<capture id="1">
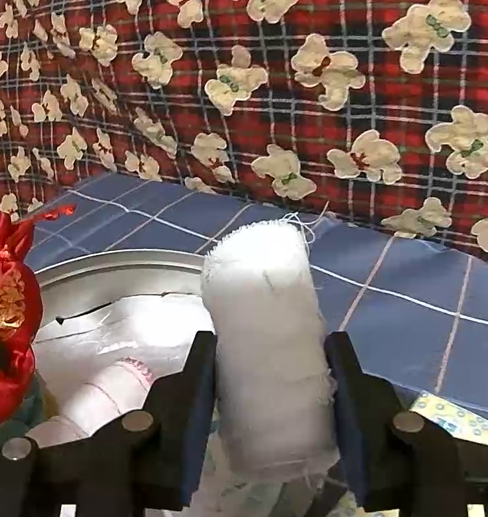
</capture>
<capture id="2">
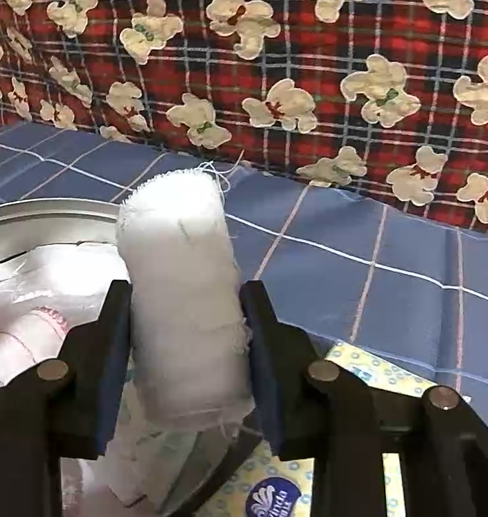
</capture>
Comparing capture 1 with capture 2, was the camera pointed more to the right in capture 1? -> No
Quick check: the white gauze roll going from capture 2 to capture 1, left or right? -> Right
